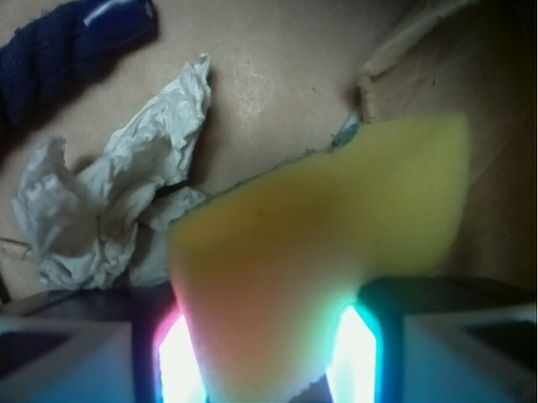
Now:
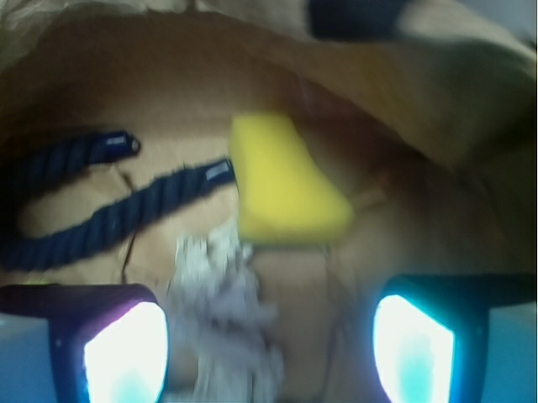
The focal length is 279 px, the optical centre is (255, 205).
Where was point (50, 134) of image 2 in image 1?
out of view
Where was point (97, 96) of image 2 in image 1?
out of view
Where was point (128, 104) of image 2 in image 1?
out of view
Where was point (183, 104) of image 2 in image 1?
out of view
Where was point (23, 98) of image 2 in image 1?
out of view
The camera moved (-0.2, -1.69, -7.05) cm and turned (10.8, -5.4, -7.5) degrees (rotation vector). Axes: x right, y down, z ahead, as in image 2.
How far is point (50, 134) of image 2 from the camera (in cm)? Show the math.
Match in image 1: out of view, so can't triangulate
Estimated depth ~ 14.0 cm
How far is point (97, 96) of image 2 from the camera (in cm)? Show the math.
Match in image 1: out of view, so can't triangulate
Estimated depth ~ 13.0 cm
